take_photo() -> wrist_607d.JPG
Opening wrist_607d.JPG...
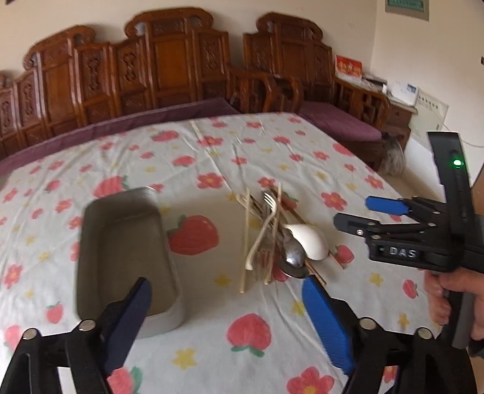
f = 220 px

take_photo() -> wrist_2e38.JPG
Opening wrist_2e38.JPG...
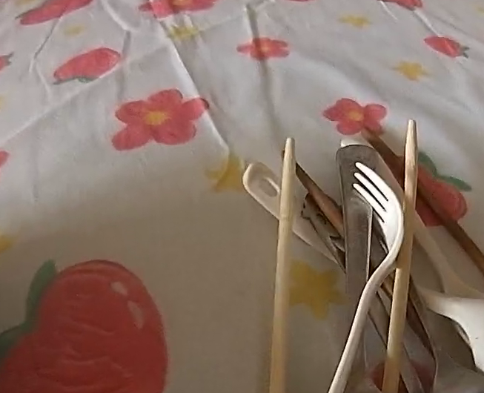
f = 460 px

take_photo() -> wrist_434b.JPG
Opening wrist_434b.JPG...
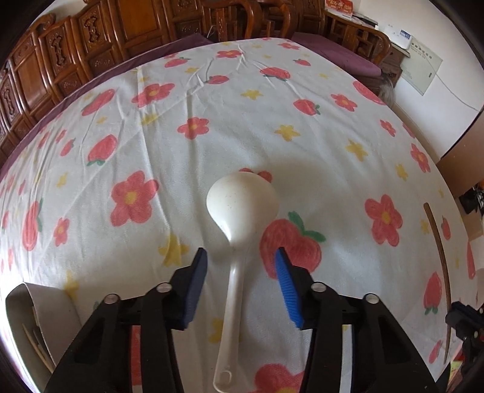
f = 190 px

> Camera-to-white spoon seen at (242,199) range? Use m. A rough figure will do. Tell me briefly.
Around 0.12 metres.
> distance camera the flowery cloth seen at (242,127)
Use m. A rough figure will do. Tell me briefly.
Maybe 0.18 metres.
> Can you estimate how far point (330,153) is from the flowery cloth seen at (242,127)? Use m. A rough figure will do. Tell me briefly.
Just about 0.10 metres.
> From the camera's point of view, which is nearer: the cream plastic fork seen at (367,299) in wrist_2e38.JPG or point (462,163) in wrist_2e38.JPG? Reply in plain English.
The cream plastic fork seen at (367,299) in wrist_2e38.JPG, by the look of it.
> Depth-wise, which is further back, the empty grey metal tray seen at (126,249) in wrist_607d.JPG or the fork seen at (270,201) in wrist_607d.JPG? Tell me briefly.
The fork is farther.
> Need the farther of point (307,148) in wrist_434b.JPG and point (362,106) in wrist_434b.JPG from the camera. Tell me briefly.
The more distant is point (362,106) in wrist_434b.JPG.
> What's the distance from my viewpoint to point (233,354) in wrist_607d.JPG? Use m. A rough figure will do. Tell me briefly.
The camera is 0.19 metres from point (233,354) in wrist_607d.JPG.
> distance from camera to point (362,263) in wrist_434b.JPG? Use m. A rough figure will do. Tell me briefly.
It's about 0.13 metres away.
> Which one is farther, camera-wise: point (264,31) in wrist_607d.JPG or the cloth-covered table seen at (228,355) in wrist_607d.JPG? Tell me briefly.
Point (264,31) in wrist_607d.JPG is the farther one.
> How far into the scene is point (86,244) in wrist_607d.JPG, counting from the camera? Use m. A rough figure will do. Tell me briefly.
Estimated at 0.25 metres.
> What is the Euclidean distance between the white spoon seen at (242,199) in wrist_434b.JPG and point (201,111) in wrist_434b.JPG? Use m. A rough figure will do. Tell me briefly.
Roughly 0.14 metres in a straight line.
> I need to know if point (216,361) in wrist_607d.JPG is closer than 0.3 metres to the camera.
yes
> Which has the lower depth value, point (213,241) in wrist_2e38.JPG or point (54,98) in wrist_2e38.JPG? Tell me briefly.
It's point (213,241) in wrist_2e38.JPG.
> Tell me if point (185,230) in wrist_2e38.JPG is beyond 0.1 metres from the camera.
yes
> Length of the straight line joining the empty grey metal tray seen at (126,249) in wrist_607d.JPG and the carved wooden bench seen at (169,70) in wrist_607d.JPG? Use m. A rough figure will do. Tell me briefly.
Roughly 1.17 metres.
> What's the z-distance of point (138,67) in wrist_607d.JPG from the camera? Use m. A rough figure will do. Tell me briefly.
About 1.02 metres from the camera.
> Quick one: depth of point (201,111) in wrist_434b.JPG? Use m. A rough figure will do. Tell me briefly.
Depth: 0.19 metres.
